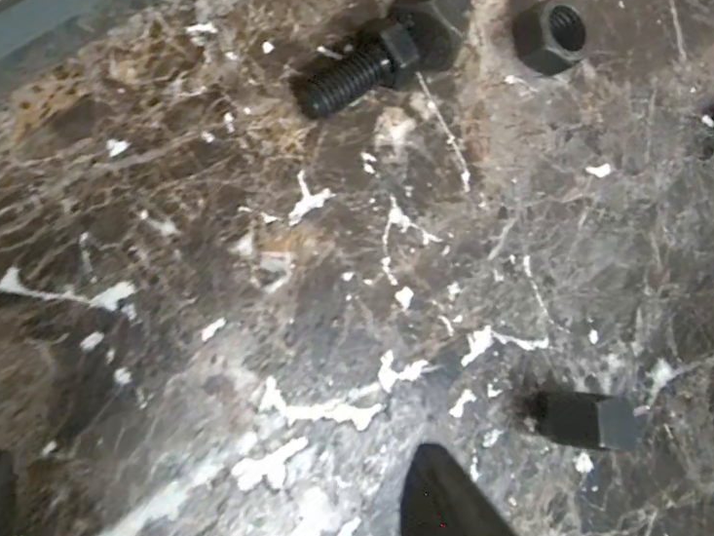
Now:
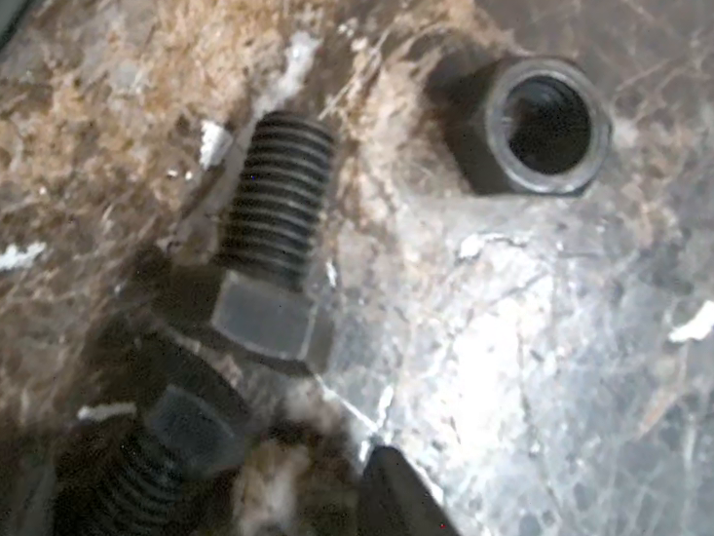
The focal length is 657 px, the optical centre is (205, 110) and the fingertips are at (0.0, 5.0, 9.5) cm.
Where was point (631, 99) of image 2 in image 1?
[596, 60]
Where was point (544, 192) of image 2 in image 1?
[558, 57]
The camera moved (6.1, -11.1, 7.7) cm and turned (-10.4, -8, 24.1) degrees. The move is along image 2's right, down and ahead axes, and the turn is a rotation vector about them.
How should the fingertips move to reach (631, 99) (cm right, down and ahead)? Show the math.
Same point in image 1: (596, 60)
Lens distortion: small
Without the rotation = (596, 60) rotated by (10.4, 8, -24.1) degrees = (665, -276)
Shift in y = -276 - 99 = -375 px
Pixels from centre = -276 - 110 = -386 px
Depth = (focal length × move down - pixels from centre × move ahead) / shift = (657 × (-11.1) - (-386) × 7.7) / (-375) = (-7292.7 - (-2972.2)) / (-375) = -4320.5 / (-375) = 11.5 cm
Right of the camera = (x - centre x) × depth / focal length = (631 - 205) × 11.5 / 657 = 7.5 cm
Down from the camera = (y - centre y) × depth / focal length = (99 - 110) × 11.5 / 657 = -0.2 cm
From the fingertips = (right, down, depth) - fingertips = (7.5, -0.2, 11.5) - (0.0, 5.0, 9.5) = (7.5, -5.2, 2.0) cm
Would closing now pinch that exact spot? no
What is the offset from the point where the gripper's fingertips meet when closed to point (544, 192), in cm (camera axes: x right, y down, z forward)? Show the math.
Same point in image 1: (558, 57)
Lens distortion: small
Without the rotation = (558, 57) rotated by (10.4, 8, -24.1) degrees = (619, -257)
Shift in y = -257 - 192 = -449 px
Pixels from centre = -257 - 110 = -367 px
Depth = (focal length × move down - pixels from centre × move ahead) / shift = (657 × (-11.1) - (-367) × 7.7) / (-449) = (-7292.7 - (-2825.9)) / (-449) = -4466.8 / (-449) = 9.9 cm
Right of the camera = (x - centre x) × depth / focal length = (544 - 205) × 9.9 / 657 = 5.1 cm
Down from the camera = (y - centre y) × depth / focal length = (192 - 110) × 9.9 / 657 = 1.2 cm
From the fingertips = (right, down, depth) - fingertips = (5.1, 1.2, 9.9) - (0.0, 5.0, 9.5) = (5.1, -3.8, 0.4) cm
Would closing now pinch that exact spot? no
